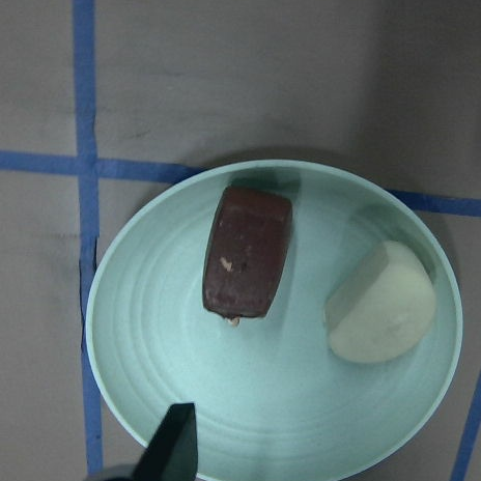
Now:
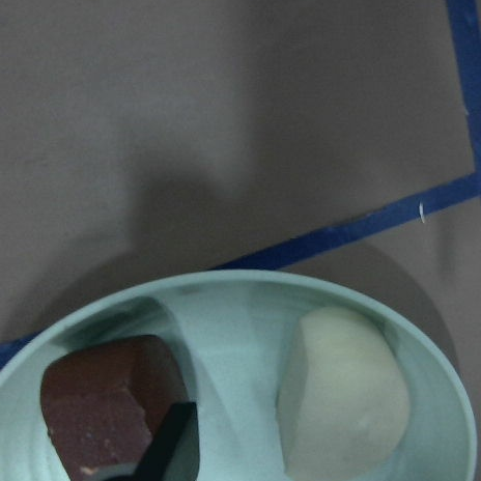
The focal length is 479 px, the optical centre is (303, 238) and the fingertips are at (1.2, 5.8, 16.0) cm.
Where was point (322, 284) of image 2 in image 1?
[416, 221]
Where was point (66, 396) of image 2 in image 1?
[242, 206]
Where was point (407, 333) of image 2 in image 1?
[447, 280]
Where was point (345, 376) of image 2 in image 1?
[408, 279]
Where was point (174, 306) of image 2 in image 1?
[305, 195]
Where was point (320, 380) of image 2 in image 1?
[392, 274]
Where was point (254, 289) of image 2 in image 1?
[362, 209]
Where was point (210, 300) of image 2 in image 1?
[328, 203]
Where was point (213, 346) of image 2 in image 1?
[309, 237]
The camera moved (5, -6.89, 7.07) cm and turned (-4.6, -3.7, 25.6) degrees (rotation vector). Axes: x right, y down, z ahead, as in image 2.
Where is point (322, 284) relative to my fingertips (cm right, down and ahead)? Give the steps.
Same point in image 1: (416, 221)
Lens distortion: small
With the camera's turn undone = (416, 221) rotated by (4.6, 3.7, -25.6) degrees = (422, 127)
Parallax in y = 127 - 284 = -157 px
Pixels from centre = 127 - 238 = -111 px
Depth = (focal length * move down - pixels from centre * move ahead) / parallax = (479 * (-6.89) - (-111) * 7.07) / (-157) = (-3300.31 - (-784.77)) / (-157) = -2515.54 / (-157) = 16.0 cm
Right of the camera = (x - centre x) * depth / focal length = (322 - 303) * 16.0 / 479 = 0.6 cm
Down from the camera = (y - centre y) * depth / focal length = (284 - 238) * 16.0 / 479 = 1.5 cm
Offset = (right, down, depth) - fingertips = (0.6, 1.5, 16.0) - (1.2, 5.8, 16.0) = (-0.6, -4.3, 0.0) cm
Would closing now pinch that exact spot? no
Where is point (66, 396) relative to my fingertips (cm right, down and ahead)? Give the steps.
Same point in image 1: (242, 206)
Lens distortion: small
With the camera's turn undone = (242, 206) rotated by (4.6, 3.7, -25.6) degrees = (256, 192)
Parallax in y = 192 - 396 = -204 px
Pixels from centre = 192 - 238 = -46 px
Depth = (focal length * move down - pixels from centre * move ahead) / parallax = (479 * (-6.89) - (-46) * 7.07) / (-204) = (-3300.31 - (-325.22)) / (-204) = -2975.09 / (-204) = 14.6 cm
Right of the camera = (x - centre x) * depth / focal length = (66 - 303) * 14.6 / 479 = -7.2 cm
Down from the camera = (y - centre y) * depth / focal length = (396 - 238) * 14.6 / 479 = 4.8 cm
Offset = (right, down, depth) - fingertips = (-7.2, 4.8, 14.6) - (1.2, 5.8, 16.0) = (-8.4, -1.0, -1.4) cm
Would closing now pinch that exact spot? no
